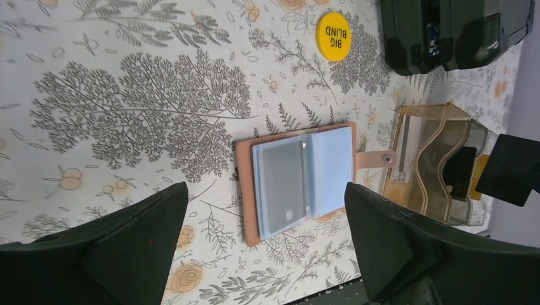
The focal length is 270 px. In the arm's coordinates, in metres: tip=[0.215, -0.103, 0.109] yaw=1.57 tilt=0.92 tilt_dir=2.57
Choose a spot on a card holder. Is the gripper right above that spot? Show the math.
Card holder: pixel (302, 163)
Going straight down, the gripper lands at: (198, 163)
Offset right in the picture ≈ 0.108 m
Offset up in the picture ≈ -0.008 m
Picture right, in the arm's axes = (cos(yaw), sin(yaw)) = (cos(1.57), sin(1.57)) = (0.001, 1.000)
Picture up, in the arm's axes = (-sin(yaw), cos(yaw)) = (-1.000, 0.001)
Move = offset right × picture right + offset up × picture up = 0.108 × (0.001, 1.000) + (-0.008) × (-1.000, 0.001) = (0.008, 0.108) m
Target = tip + move = (0.215, -0.103) + (0.008, 0.108) = (0.223, 0.005) m
Distance to move = √(0.008² + 0.108²) = 0.108 m
Lined up (within 0.02 m)? 0.108 ≥ 0.02, so no
